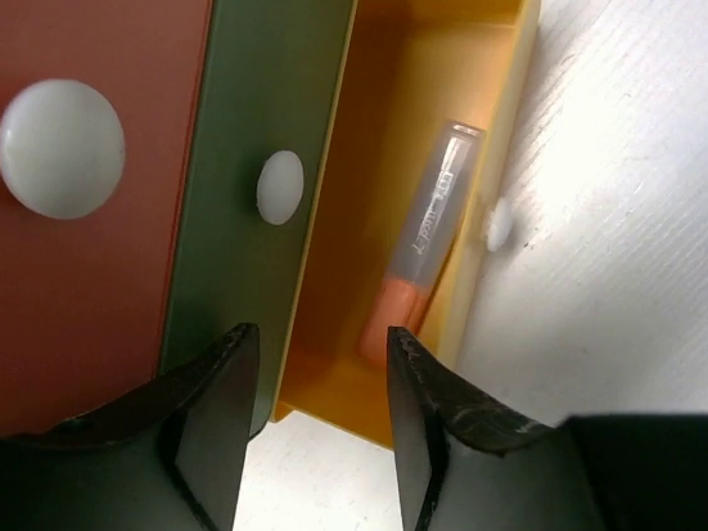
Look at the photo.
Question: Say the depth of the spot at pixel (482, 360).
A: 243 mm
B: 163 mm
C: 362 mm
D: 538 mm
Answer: A

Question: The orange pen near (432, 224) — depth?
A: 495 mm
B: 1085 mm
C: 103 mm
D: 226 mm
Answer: D

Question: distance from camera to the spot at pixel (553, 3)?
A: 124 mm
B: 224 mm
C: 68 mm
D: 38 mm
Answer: B

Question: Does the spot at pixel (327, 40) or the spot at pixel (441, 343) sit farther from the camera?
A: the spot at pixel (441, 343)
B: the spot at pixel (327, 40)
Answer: A

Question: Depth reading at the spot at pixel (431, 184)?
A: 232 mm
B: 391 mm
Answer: A

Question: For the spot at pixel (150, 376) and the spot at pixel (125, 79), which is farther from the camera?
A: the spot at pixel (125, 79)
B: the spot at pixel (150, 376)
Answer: B

